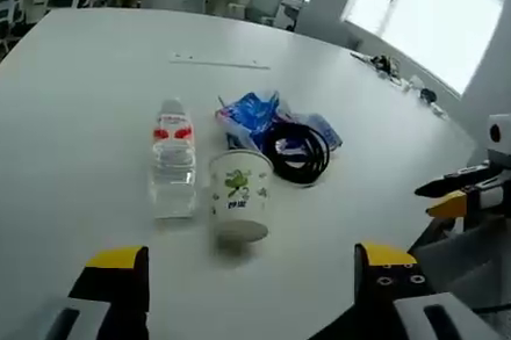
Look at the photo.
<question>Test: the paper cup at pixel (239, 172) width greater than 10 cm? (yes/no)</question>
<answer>no</answer>
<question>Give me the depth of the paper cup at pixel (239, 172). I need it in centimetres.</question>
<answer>24.5 cm</answer>
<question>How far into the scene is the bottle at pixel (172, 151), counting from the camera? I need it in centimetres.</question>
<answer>24.7 cm</answer>
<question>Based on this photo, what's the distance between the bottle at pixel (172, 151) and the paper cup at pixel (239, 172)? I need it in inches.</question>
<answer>2.9 in</answer>
